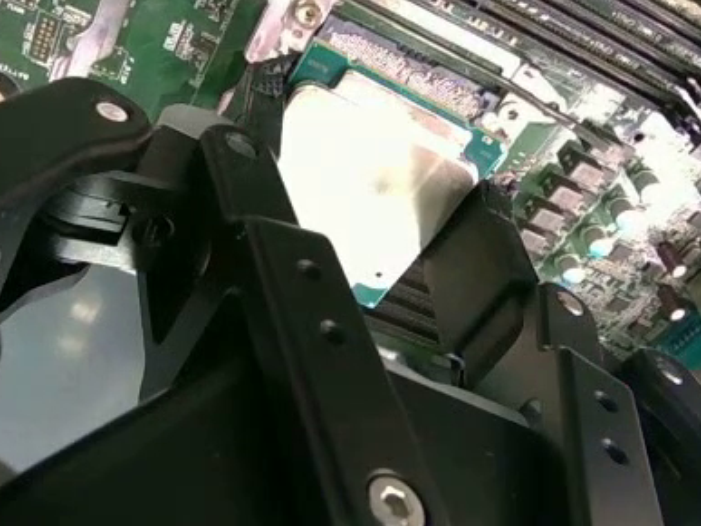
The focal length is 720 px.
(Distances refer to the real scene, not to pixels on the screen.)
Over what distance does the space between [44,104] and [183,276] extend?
32 millimetres

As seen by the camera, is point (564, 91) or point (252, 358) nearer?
point (252, 358)

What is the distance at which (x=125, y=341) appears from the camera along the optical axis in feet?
0.776

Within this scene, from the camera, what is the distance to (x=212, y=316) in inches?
3.79

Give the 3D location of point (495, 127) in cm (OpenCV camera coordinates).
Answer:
(4.6, -4.3, 22.6)

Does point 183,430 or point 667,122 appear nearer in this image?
point 183,430

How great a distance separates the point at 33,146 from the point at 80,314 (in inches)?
6.06

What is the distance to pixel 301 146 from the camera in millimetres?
144

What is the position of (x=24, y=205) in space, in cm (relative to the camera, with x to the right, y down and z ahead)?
(-4.1, -0.7, 8.8)

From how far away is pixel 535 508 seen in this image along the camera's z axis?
0.285 feet

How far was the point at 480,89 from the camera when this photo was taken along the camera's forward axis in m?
0.218

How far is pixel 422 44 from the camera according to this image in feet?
0.681

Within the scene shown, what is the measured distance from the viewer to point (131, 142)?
10.4 cm

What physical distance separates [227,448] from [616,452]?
0.051 metres

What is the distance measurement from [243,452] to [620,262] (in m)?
0.223

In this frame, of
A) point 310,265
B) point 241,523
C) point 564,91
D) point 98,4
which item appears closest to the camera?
point 241,523

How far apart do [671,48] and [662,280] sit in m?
0.096

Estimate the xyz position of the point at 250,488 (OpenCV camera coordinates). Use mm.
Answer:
(-10, 21, 70)

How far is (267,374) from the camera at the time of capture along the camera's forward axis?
0.080 meters

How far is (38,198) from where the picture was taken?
3.55 inches

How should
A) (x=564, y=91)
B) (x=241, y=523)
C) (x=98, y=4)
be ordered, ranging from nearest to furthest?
1. (x=241, y=523)
2. (x=98, y=4)
3. (x=564, y=91)

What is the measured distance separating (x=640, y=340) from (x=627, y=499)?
0.225 meters
